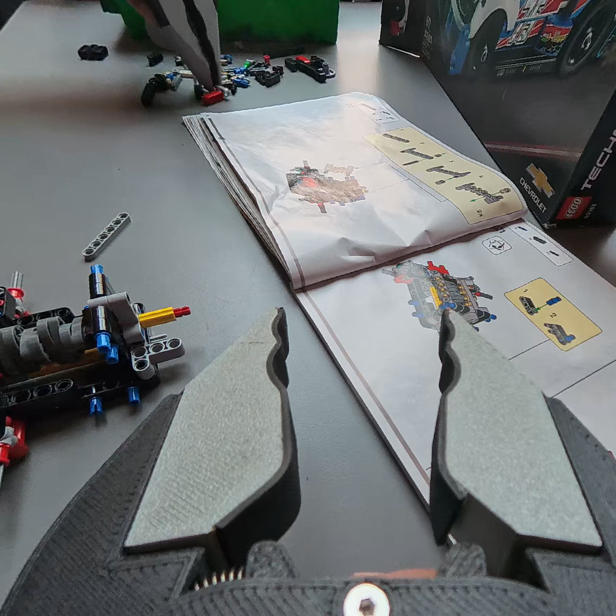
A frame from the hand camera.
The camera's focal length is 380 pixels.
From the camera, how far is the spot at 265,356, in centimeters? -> 10.8 centimeters
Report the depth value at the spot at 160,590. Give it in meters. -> 0.055 meters
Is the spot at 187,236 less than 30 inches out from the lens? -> yep
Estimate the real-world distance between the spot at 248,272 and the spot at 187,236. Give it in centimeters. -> 5.8 centimeters
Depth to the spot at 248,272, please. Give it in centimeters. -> 26.2 centimeters
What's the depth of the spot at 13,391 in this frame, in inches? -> 7.9 inches
